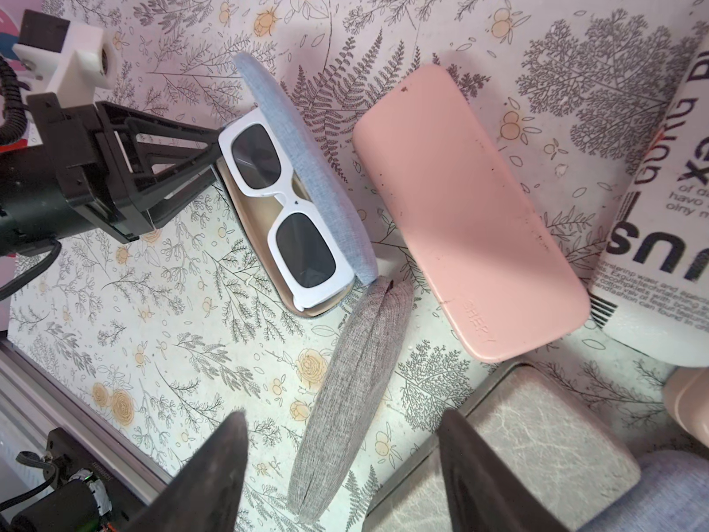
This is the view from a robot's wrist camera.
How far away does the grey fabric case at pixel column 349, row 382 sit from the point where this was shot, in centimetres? 19.2 cm.
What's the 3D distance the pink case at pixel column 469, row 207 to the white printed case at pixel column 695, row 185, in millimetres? 98 mm.
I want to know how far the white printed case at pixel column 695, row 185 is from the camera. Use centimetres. 13.9 cm.
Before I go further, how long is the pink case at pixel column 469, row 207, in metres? 0.166 m.
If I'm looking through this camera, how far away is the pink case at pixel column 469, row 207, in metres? 0.174 m.
